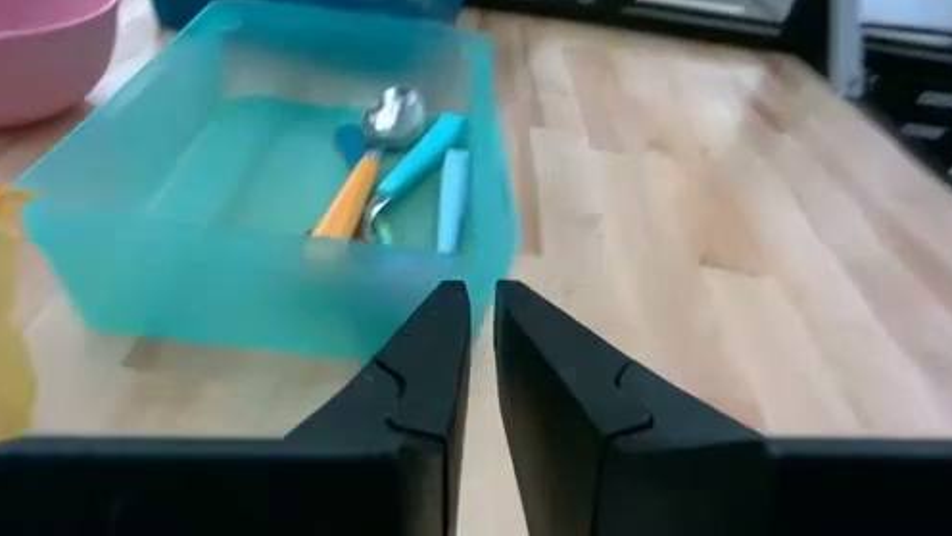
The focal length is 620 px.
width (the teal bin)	185 millimeters
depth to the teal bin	349 millimeters
